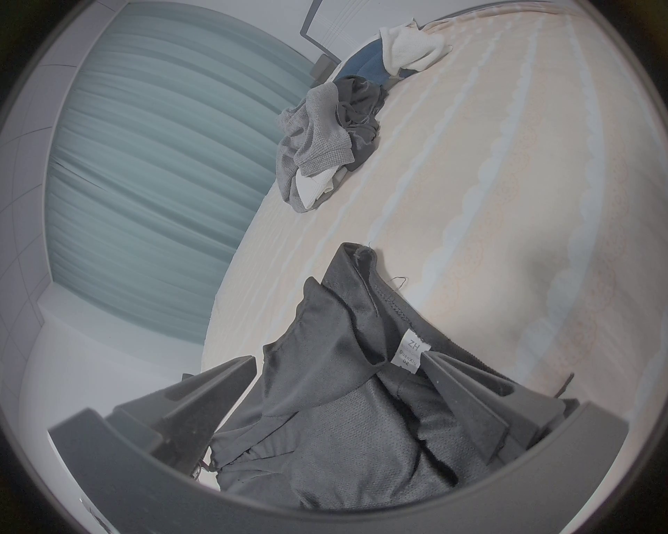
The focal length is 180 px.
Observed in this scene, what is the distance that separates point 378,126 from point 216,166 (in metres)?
1.427

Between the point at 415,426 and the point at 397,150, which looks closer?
the point at 415,426

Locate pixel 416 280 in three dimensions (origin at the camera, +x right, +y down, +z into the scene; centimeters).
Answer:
(5.9, 0.9, 12.1)

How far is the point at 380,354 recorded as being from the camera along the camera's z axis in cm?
10.7

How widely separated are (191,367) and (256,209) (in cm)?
215.4

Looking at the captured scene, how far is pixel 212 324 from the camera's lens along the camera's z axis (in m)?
0.978

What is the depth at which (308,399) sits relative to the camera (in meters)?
0.130

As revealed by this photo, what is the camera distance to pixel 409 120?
0.643 ft

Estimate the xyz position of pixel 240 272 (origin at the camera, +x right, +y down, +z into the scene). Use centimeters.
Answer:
(-38.6, 2.1, 70.1)

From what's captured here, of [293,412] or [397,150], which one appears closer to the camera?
[293,412]

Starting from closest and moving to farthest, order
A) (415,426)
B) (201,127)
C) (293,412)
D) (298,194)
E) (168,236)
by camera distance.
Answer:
(415,426) → (293,412) → (298,194) → (201,127) → (168,236)

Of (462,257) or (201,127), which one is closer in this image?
(462,257)

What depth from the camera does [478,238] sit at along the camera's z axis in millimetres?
95

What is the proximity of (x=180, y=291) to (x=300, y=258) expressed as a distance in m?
2.047

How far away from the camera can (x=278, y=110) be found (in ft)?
3.466

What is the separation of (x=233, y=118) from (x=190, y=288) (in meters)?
1.640

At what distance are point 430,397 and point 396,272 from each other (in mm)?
89

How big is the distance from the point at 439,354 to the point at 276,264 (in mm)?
333

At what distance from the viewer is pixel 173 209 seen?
1160 millimetres

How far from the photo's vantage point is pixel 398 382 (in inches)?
3.59

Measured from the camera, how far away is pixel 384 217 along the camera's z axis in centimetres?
16.9

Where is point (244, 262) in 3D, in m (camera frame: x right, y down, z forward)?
(-0.367, -0.021, 0.701)

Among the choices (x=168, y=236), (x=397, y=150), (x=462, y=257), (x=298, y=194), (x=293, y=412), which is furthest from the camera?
(x=168, y=236)
